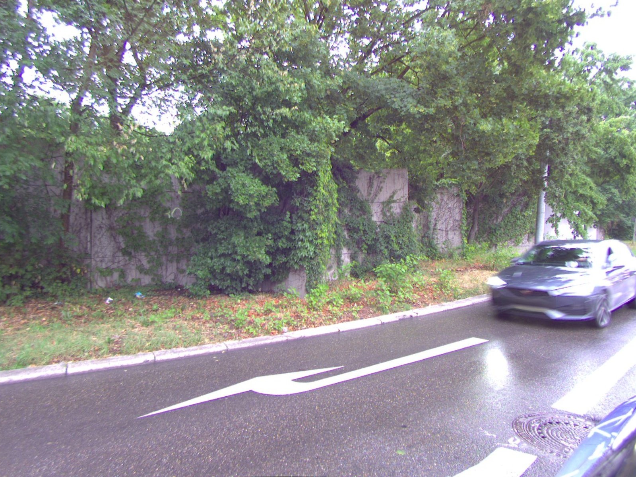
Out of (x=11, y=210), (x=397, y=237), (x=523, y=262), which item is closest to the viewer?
(x=11, y=210)

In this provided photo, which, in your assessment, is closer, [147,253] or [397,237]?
[147,253]

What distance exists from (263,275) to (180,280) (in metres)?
2.63

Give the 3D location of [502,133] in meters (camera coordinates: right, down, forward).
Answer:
(4.44, -2.46, 9.92)

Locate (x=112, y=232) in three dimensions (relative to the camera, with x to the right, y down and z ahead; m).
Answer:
(-4.65, -0.13, 8.59)

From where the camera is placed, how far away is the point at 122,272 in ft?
29.0

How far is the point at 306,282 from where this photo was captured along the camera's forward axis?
8.21 m

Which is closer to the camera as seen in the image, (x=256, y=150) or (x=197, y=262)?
(x=256, y=150)

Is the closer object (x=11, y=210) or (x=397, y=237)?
(x=11, y=210)

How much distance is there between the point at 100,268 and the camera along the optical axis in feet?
27.5

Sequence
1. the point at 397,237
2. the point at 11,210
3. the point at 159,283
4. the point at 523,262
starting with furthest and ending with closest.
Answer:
the point at 397,237 → the point at 159,283 → the point at 523,262 → the point at 11,210

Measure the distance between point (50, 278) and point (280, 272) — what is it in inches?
182

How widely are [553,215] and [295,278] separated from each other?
20270 mm

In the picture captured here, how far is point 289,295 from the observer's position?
290 inches

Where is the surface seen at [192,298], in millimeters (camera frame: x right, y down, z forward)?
(-2509, 1155, 7719)

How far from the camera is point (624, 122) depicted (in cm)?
3055

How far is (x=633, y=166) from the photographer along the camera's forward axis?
24592 mm

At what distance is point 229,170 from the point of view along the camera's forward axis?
6771mm

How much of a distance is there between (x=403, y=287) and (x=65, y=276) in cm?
698

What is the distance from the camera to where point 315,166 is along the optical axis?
767cm

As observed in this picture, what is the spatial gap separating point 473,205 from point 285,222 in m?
14.5

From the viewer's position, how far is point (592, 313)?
6787 mm

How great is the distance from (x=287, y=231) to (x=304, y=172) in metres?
1.19
